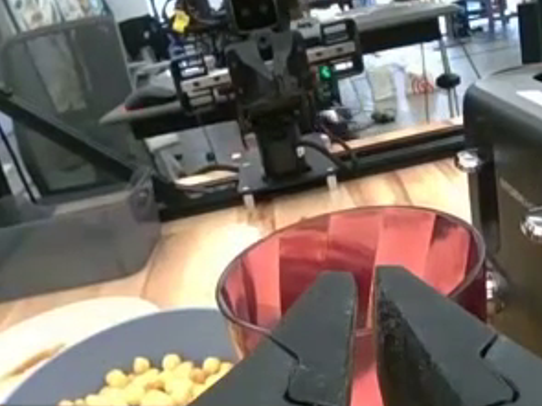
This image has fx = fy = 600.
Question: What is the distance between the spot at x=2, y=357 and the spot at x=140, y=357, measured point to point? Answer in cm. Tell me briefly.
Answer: The distance of the spot at x=2, y=357 from the spot at x=140, y=357 is about 19.6 centimetres.

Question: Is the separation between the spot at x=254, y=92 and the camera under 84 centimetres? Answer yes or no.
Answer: yes

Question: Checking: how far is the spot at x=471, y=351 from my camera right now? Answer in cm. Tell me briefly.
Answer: The spot at x=471, y=351 lies at roughly 7.1 centimetres from the camera.

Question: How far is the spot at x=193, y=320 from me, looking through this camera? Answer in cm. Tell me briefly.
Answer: The camera sees the spot at x=193, y=320 at a depth of 38.9 centimetres.

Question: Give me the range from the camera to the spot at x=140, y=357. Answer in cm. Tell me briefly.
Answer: Relative to the camera, the spot at x=140, y=357 sits at a depth of 37.9 centimetres.

